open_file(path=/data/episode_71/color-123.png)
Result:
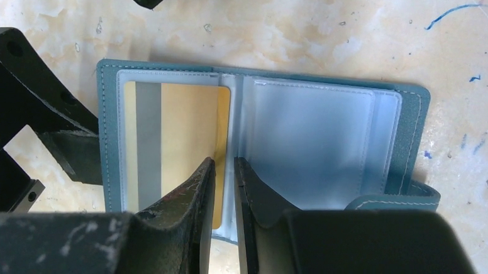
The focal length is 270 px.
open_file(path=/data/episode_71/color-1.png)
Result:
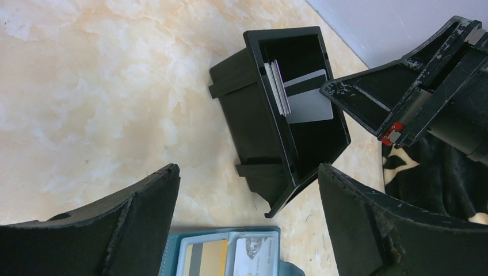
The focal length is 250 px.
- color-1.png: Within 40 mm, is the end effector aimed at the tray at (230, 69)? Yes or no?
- yes
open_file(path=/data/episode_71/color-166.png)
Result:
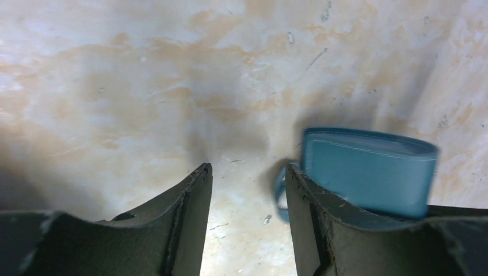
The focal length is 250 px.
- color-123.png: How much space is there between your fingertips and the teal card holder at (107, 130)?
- 67 mm
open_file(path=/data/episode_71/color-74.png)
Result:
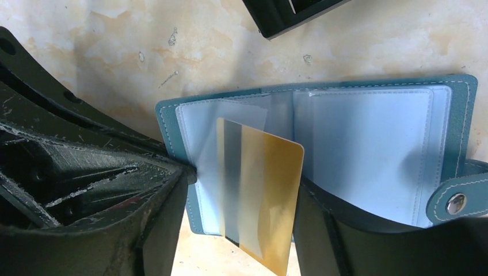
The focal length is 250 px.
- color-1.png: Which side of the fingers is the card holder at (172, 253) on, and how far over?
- left 62 mm
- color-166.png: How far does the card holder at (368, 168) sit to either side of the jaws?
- right 70 mm
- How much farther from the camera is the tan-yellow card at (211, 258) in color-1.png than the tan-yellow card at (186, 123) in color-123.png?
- 86 mm
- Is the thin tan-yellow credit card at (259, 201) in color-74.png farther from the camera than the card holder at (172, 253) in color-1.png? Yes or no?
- no
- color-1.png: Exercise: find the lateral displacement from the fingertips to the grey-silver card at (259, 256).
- right 12 mm
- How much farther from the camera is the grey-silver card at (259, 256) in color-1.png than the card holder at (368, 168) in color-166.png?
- 127 mm
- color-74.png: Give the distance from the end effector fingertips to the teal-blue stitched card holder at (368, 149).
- 73 mm
